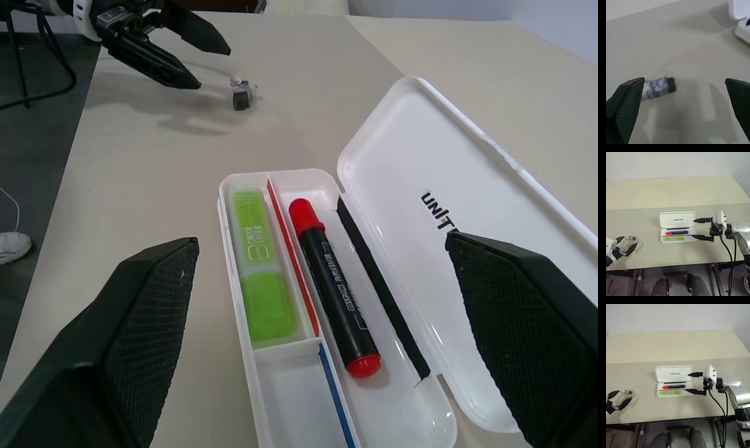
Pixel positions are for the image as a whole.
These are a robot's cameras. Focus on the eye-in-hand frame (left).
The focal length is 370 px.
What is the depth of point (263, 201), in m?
0.261
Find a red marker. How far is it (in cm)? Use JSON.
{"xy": [332, 284], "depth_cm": 22.1}
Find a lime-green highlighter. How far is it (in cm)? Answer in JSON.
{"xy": [261, 261], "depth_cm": 22.2}
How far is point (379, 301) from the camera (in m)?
0.232
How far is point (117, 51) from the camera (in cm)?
30.7
